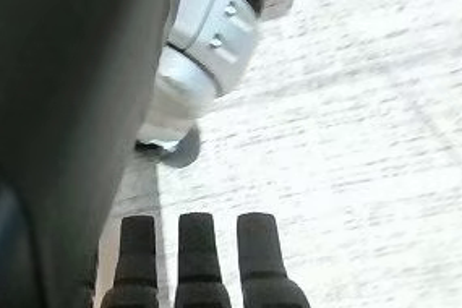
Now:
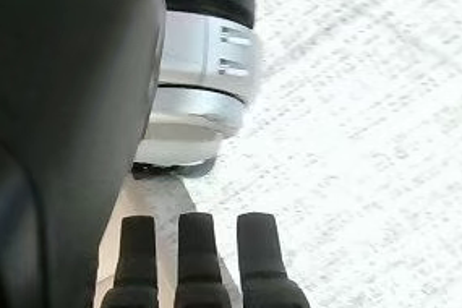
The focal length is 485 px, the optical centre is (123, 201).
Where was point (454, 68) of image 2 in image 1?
[455, 159]
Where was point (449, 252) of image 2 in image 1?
out of view
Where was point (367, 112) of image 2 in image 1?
[356, 168]
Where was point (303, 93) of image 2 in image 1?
[304, 127]
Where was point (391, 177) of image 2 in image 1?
[354, 239]
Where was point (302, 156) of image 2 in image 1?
[278, 187]
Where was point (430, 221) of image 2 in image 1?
[374, 294]
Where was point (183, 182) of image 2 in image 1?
[156, 169]
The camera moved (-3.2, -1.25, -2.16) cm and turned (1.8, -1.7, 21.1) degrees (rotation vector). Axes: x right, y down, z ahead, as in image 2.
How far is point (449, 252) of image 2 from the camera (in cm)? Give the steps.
Same point in image 1: out of view, so can't triangulate
Depth by eye: about 55.5 cm
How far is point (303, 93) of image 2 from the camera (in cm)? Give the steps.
Same point in image 1: (304, 127)
Lens distortion: small
Without the rotation = (304, 127) rotated by (-1.8, 1.7, -21.1) degrees = (283, 79)
Parallax in x = 283 - 303 = -20 px
Pixels from centre = 283 - 123 = 160 px
Depth = (focal length * move right - pixels from centre * move ahead) / parallax = (485 * (-3.2) - 160 * (-2.16)) / (-20) = (-1552 - (-345.6)) / (-20) = -1206.4 / (-20) = 60.3 cm
